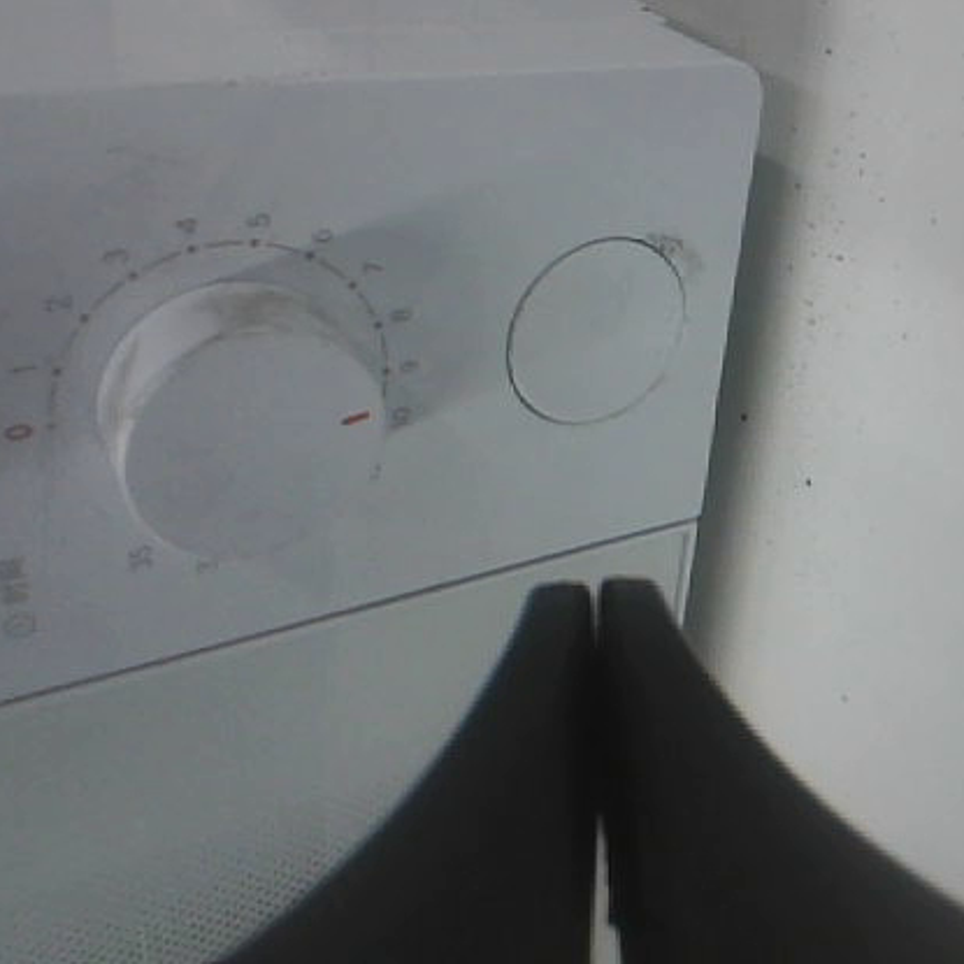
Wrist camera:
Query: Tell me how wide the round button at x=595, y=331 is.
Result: 3.5 cm.
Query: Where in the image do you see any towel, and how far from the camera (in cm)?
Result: Not visible.
